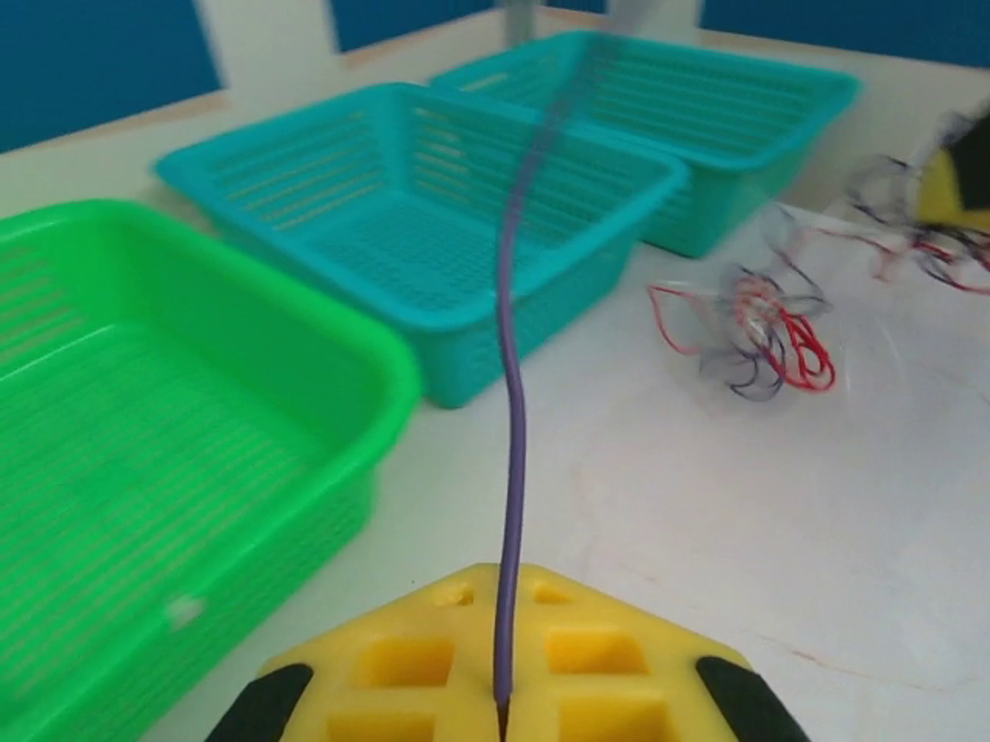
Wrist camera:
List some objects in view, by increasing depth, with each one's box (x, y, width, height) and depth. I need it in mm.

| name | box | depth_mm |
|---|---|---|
| green plastic basket | [0, 201, 421, 541] | 394 |
| red and black wire bundle | [648, 252, 189, 150] | 419 |
| teal plastic basket | [156, 83, 531, 325] | 628 |
| teal plastic basket | [432, 31, 427, 227] | 637 |

